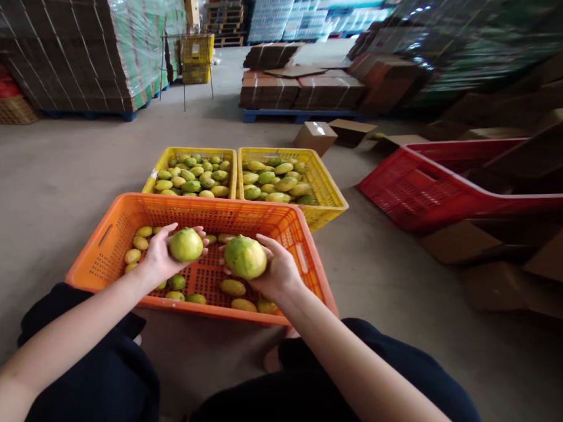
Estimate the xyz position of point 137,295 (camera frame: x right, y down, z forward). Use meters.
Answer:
(-0.182, 0.162, 0.227)

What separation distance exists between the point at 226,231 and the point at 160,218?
28.6 centimetres

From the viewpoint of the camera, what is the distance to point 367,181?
146.0 centimetres

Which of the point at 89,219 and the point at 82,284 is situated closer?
the point at 82,284

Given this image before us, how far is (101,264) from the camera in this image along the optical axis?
1.452ft

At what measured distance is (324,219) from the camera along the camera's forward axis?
0.935m

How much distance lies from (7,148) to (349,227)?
2438 mm

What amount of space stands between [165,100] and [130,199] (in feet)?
7.272

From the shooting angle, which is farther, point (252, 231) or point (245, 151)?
point (245, 151)

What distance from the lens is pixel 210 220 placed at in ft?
2.436

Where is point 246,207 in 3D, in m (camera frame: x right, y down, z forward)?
(-0.100, -0.014, 0.688)

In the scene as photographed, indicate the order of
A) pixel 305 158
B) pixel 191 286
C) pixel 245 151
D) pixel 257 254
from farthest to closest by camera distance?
pixel 305 158, pixel 245 151, pixel 191 286, pixel 257 254

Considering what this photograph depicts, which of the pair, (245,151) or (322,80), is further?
(322,80)

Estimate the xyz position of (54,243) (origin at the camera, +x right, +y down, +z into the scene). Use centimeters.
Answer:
(-92.9, 20.3, 54.7)

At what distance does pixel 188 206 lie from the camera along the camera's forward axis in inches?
24.80

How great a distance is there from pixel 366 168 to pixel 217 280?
161.2 cm

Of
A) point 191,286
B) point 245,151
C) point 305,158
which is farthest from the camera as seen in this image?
point 305,158

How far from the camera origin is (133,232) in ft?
2.118

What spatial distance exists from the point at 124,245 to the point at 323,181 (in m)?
0.885

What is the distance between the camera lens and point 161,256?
0.266m

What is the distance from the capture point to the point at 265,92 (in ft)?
5.436

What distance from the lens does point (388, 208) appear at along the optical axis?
4.677 feet

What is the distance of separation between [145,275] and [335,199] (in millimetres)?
781
